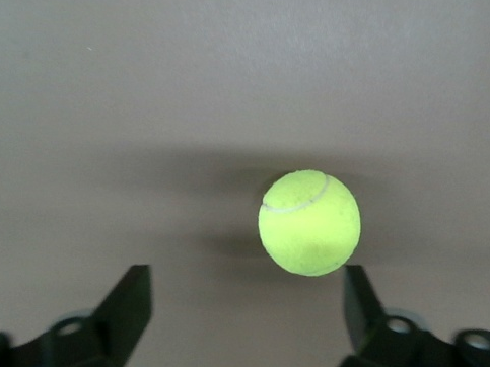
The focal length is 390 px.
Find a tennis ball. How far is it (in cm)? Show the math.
Pixel: (307, 218)
Endpoints: (309, 170), (309, 275)
Apparent span = 275 - 170 = 105 px
Actual span ~ 6.1 cm
Distance from the camera = focal length * actual span / apparent span = 390 * 6.1 / 105 = 22.7 cm
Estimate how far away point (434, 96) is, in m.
0.263
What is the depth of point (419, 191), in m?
0.270
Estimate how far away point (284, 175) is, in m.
0.271
